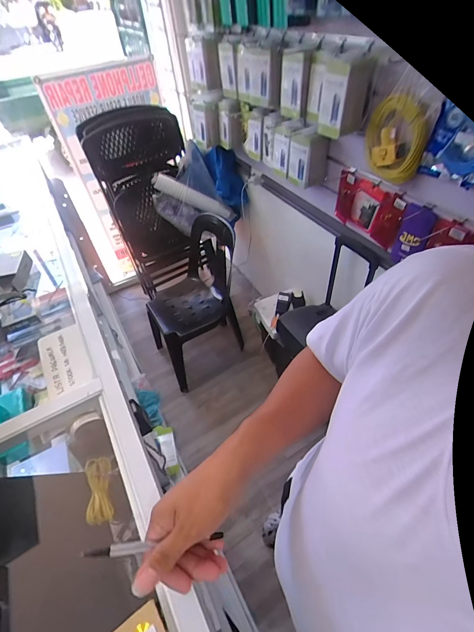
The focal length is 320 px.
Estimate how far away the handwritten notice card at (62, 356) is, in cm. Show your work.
Edges: (53, 332), (73, 389)
True span ≈ 11.3 cm
Span in pixels = sqrt((73 - 53)^2 + (389 - 332)^2) = 60 px
Distance = focal length * true span / span in pixels = 320 * 11.3 / 60 = 60.3 cm
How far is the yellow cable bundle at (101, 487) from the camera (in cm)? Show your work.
Edges: (98, 458), (100, 524)
True span ≈ 12.9 cm
Span in pixels = sqrt((100 - 98)^2 + (524 - 458)^2) = 66 px
Distance = focal length * true span / span in pixels = 320 * 12.9 / 66 = 62.5 cm
